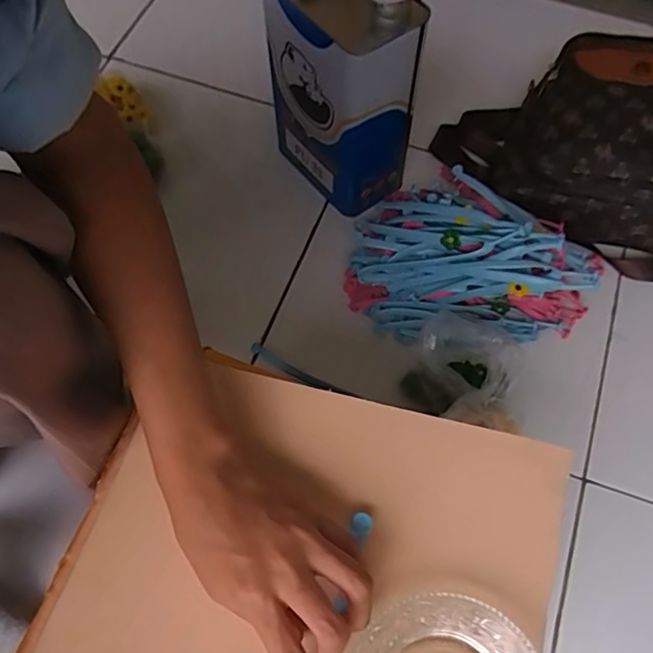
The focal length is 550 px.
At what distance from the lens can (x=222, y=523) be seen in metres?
0.293

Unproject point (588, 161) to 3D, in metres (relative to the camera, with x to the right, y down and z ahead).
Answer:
(0.293, -0.183, 0.618)

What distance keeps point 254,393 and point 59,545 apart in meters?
0.349

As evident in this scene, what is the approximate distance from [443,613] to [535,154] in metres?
0.540

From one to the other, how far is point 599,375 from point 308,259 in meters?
0.433

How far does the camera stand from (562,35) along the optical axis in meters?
0.922

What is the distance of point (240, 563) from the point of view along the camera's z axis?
28.1 cm

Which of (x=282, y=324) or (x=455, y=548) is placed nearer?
(x=455, y=548)

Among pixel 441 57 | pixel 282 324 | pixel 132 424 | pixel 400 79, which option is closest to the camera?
pixel 132 424

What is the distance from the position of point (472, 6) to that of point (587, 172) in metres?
0.496

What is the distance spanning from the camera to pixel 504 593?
0.315m

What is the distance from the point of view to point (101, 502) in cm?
34.2

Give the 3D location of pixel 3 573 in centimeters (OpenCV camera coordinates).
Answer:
(-31.7, 24.4, 54.3)

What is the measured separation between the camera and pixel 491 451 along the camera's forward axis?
1.157 ft

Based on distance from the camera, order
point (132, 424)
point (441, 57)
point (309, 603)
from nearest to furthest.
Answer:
1. point (309, 603)
2. point (132, 424)
3. point (441, 57)

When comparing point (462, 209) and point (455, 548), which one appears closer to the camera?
point (455, 548)

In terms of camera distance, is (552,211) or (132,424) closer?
(132,424)

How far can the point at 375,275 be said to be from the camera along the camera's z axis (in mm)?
659

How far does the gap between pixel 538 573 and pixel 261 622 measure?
0.556 feet

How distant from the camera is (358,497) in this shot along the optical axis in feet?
1.131

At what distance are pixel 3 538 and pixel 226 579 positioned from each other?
406 millimetres

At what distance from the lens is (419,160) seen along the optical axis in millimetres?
792

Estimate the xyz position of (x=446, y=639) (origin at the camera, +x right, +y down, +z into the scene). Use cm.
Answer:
(6.9, 18.0, 30.0)
